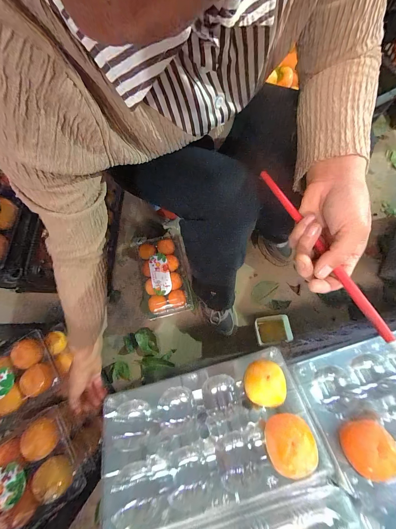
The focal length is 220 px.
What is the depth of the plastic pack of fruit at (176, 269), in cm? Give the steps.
Edges: (154, 237), (170, 316)
Physical span ≈ 25.6 cm
Span in the image = √((170 − 154)² + (316 − 237)²) = 81 px
Distance = focal length × physical span ÷ span in the image = 220 × 25.6 ÷ 81 = 69.5 cm
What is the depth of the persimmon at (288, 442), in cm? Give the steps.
Edges: (291, 413), (291, 479)
Physical span ≈ 7.6 cm
Span in the image = 479 − 413 = 66 px
Distance = focal length × physical span ÷ span in the image = 220 × 7.6 ÷ 66 = 25.3 cm
